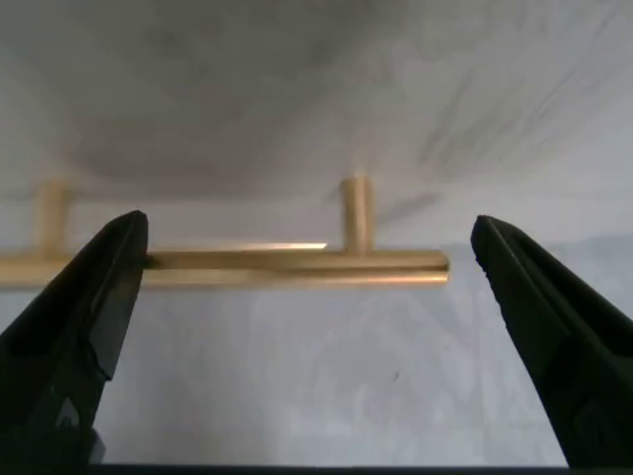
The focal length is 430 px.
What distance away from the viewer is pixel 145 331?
0.534m

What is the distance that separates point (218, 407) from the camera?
21.07 inches

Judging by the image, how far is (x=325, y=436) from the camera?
557 mm

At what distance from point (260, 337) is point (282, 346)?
32 millimetres

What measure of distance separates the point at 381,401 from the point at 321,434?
0.090 m

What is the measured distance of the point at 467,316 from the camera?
60.8 cm

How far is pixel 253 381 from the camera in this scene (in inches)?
21.63

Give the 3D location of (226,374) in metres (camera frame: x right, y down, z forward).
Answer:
(-0.116, 0.175, 0.544)

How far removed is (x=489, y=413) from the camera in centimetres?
59.7

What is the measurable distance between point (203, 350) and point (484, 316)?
1.256ft

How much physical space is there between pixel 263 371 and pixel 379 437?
0.175 metres

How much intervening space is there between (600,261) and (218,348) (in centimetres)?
55.0

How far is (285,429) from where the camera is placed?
54.7 cm

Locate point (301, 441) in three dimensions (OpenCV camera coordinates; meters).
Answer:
(-0.020, 0.260, 0.550)

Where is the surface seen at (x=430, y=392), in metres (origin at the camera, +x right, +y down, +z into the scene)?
(0.151, 0.207, 0.589)

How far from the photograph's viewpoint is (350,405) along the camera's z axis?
56.8 centimetres

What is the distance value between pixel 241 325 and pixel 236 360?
4.6 centimetres

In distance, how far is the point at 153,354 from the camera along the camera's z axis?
531mm
